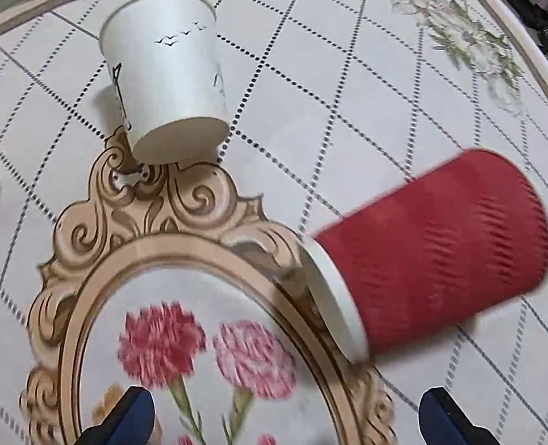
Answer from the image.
(1) Which is further off, the white cup at 170,79 or the red ribbed cup at 436,250?
Solution: white cup
(2) the depth at the spot at pixel 511,363, in cm? A rough figure will do.
Solution: 19
(3) Give the depth of the spot at pixel 118,249 relative to the camera. (Unit: cm) A rough figure will do.
Solution: 18
(4) nearer the camera? the spot at pixel 397,21 or the spot at pixel 284,355
Solution: spot at pixel 284,355
(5) From this vantage point, how far off is the spot at pixel 15,330, in cm? A rough figure will do.
Solution: 16
(6) how far apart the white cup at 170,79 and the red ribbed cup at 436,250
(Unit: cm) A rough figure will do.
Solution: 14
(7) How far back from the lens is the spot at pixel 427,110, in cm? A rough figure will do.
Solution: 24
